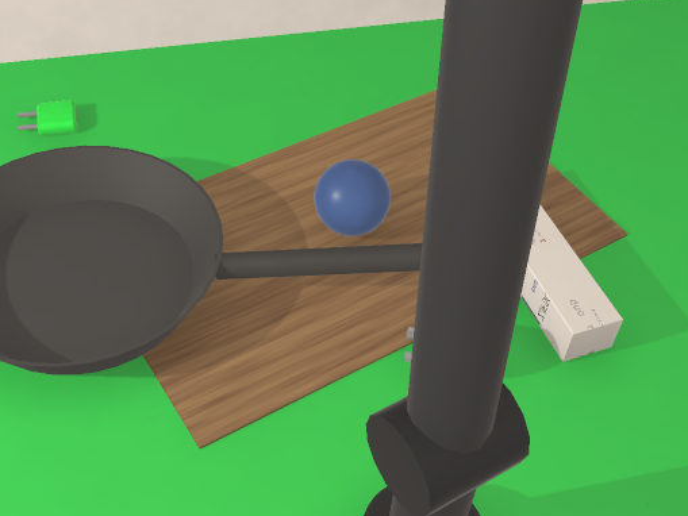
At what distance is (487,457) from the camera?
1.700 ft

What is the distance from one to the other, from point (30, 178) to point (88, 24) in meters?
0.388

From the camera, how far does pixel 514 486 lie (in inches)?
27.30

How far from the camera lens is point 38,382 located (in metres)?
0.734

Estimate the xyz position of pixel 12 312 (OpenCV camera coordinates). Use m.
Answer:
(-0.268, 0.044, 0.771)

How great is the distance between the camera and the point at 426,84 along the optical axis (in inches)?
39.51

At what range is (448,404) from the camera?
481 millimetres

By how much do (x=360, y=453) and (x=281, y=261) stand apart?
0.163 metres

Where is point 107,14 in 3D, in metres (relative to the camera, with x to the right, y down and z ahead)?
(-0.285, -0.294, 1.157)

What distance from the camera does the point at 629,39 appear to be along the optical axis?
1.073 m

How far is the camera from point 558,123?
97.1 centimetres

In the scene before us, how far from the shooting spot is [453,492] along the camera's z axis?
1.691ft

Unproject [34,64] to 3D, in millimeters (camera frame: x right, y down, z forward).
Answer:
(-322, -202, 997)

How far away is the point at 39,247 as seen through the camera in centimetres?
81.9
